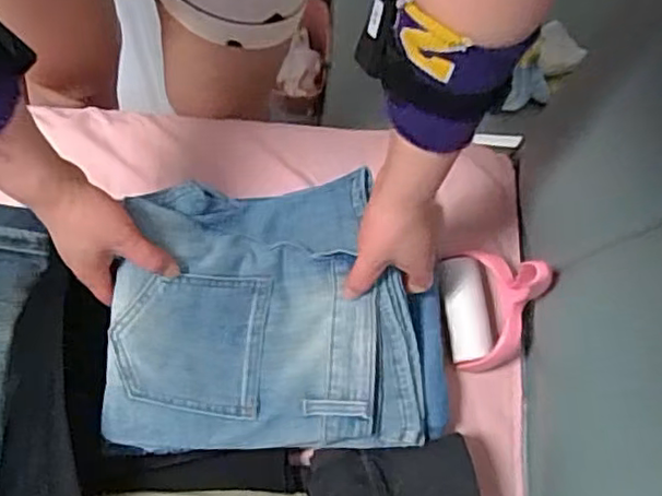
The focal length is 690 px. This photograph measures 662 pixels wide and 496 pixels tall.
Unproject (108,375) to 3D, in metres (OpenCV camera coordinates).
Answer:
(-0.183, 0.105, 0.542)

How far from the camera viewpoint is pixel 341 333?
596mm

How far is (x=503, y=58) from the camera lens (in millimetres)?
426

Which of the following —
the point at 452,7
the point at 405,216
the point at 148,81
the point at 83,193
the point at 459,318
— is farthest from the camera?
the point at 148,81

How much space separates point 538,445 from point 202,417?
1.023 ft

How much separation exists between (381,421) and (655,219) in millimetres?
266

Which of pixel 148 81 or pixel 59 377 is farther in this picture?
pixel 148 81

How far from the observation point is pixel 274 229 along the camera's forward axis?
0.617 meters

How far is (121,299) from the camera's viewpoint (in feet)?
1.754

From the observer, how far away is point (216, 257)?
580 mm

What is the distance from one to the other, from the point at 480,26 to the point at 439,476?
1.197 feet

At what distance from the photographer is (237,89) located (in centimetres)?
79.9

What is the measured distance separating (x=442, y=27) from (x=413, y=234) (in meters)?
0.181

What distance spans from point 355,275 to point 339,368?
8.2 cm

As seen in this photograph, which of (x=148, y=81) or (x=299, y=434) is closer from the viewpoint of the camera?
(x=299, y=434)

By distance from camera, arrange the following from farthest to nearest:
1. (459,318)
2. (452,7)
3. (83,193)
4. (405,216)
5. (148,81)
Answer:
(148,81) > (459,318) > (405,216) > (83,193) > (452,7)

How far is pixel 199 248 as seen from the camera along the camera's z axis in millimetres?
572

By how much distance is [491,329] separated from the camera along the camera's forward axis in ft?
2.205

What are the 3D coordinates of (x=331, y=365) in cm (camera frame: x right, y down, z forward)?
(0.0, 10.3, 59.0)

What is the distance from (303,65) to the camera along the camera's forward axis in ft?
3.881

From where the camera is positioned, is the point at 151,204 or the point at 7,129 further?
the point at 151,204

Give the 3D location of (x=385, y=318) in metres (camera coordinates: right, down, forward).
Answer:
(0.046, 0.063, 0.602)
